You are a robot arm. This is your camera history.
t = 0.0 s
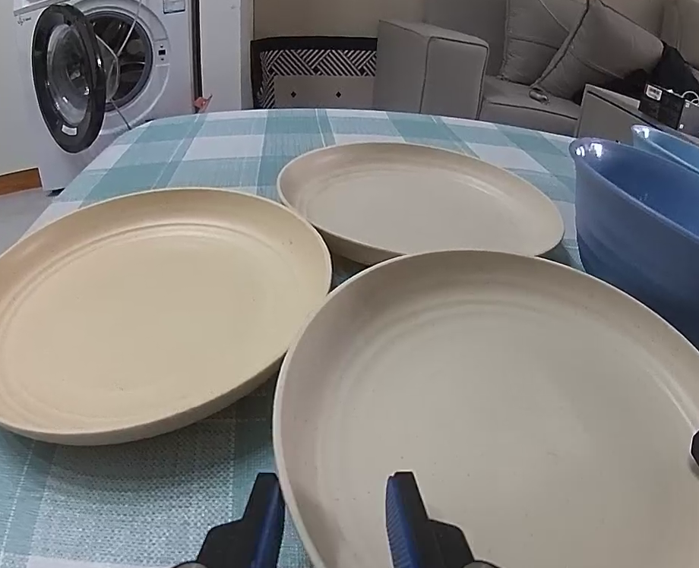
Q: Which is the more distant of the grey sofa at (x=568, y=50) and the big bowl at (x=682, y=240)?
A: grey sofa
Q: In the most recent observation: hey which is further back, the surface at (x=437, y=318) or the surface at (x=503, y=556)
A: surface at (x=437, y=318)
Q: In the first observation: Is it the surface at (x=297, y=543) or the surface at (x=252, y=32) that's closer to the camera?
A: surface at (x=297, y=543)
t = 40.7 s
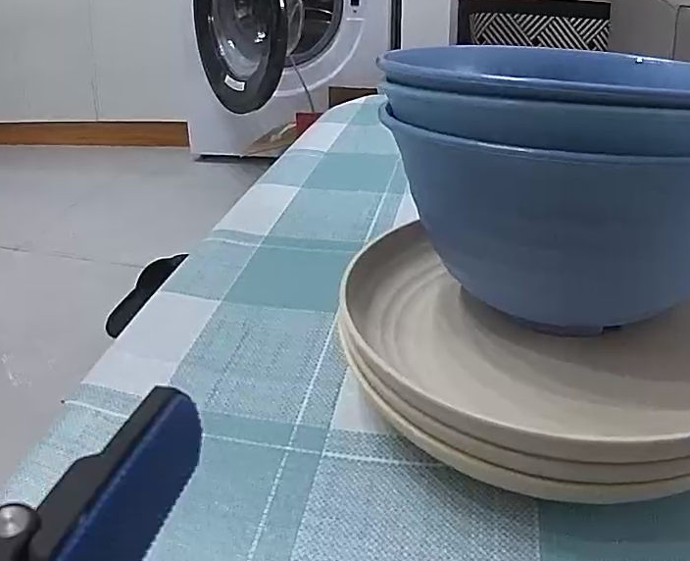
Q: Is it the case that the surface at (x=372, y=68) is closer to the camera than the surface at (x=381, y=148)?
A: no
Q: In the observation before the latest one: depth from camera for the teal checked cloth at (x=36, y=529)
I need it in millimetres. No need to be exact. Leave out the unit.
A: 124
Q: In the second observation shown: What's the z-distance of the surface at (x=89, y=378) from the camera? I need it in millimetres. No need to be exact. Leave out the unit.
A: 254
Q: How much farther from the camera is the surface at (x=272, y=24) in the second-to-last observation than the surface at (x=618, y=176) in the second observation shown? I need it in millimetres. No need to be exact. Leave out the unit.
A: 1596
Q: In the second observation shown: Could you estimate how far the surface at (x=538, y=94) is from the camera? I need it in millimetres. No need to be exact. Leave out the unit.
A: 163
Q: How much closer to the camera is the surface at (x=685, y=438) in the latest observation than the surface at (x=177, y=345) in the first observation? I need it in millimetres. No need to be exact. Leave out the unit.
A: 60
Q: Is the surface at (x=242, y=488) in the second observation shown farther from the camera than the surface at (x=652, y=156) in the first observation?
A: no
